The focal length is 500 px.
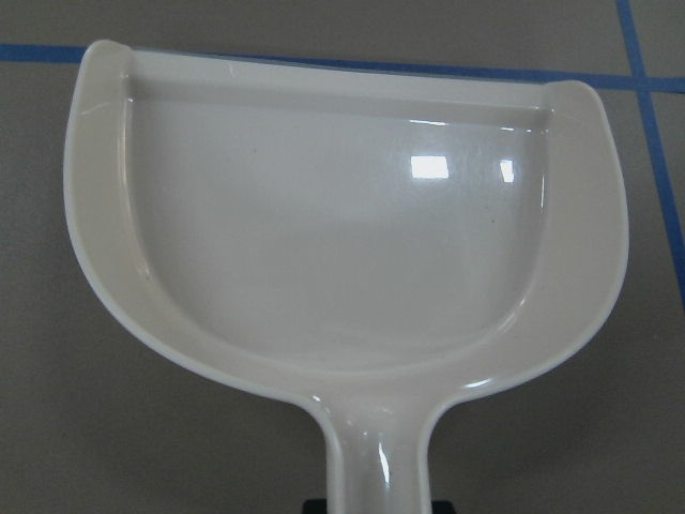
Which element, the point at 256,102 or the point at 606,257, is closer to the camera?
the point at 606,257

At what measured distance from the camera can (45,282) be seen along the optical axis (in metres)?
0.23

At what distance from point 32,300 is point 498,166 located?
0.787 feet

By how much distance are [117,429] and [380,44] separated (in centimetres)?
24.4

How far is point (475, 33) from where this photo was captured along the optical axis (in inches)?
11.89

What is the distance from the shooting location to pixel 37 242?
9.24 inches

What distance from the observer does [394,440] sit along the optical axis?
0.560 feet

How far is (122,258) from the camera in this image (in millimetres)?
220

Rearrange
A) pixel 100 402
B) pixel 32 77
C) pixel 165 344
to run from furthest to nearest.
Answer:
pixel 32 77 > pixel 100 402 > pixel 165 344

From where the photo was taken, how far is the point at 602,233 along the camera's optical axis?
0.791 feet

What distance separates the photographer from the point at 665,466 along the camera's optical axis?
260 millimetres

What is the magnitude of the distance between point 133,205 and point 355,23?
0.16m

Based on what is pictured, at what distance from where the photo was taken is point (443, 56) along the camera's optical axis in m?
0.29

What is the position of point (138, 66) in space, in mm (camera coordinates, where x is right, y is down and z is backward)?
(-101, -96, -246)

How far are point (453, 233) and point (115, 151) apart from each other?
6.74 inches

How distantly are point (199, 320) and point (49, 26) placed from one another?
0.581ft

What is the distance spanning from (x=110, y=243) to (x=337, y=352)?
4.38 inches

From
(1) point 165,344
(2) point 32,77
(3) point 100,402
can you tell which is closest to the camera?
(1) point 165,344

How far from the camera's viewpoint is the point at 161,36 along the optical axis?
0.27m

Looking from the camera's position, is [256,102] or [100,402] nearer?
[100,402]

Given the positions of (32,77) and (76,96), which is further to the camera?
(32,77)

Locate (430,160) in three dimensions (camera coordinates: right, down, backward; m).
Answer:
(0.046, -0.053, -0.263)

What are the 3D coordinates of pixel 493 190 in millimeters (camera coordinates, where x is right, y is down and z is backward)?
(80, -37, -264)
